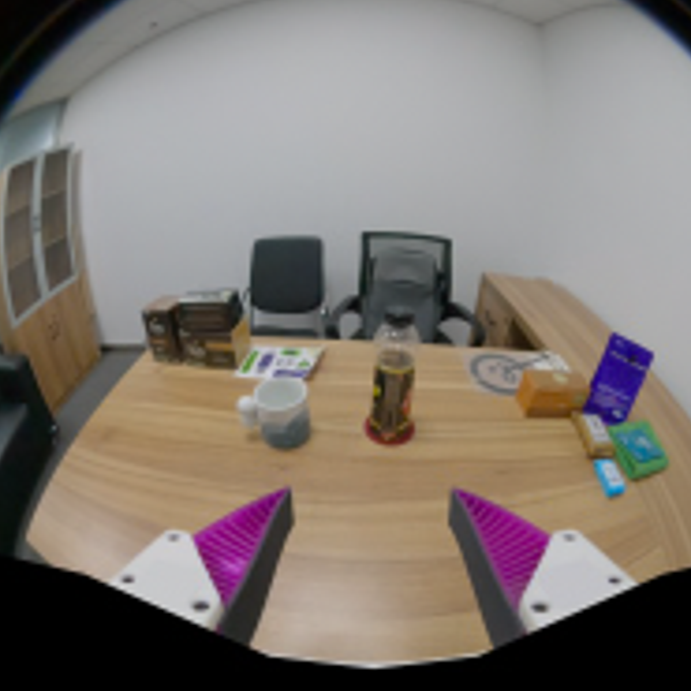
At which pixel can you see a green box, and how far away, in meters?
(640, 450), 0.424 meters

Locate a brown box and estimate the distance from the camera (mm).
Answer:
[192,323], 682 mm

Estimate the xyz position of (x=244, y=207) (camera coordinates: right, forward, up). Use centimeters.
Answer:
(-60.3, 173.4, 81.6)

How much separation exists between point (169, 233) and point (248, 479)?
1.940 metres

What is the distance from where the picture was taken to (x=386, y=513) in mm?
415

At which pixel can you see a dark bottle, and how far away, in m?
(394, 390), 0.481 m

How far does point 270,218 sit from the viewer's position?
5.782 feet

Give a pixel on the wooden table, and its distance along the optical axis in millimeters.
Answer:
(367, 498), 439 millimeters

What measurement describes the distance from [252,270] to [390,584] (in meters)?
1.582

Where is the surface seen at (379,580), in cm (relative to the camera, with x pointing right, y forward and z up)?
(3.5, 32.5, -28.9)

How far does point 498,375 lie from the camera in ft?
2.345

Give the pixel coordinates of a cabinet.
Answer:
(46,274)

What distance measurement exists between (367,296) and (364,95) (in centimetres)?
116.3

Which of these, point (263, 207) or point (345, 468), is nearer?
point (345, 468)

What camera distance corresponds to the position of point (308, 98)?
1.402m

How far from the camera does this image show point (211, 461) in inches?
19.47

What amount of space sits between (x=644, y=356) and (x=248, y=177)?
1951 mm

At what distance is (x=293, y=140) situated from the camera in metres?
1.531

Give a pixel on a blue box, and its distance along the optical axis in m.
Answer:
(621,371), 0.509 m

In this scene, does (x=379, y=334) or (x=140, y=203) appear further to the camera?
(x=140, y=203)

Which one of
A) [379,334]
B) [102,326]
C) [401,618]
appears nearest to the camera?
[401,618]

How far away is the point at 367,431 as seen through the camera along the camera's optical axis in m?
0.553

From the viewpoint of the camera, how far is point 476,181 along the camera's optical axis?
5.076ft
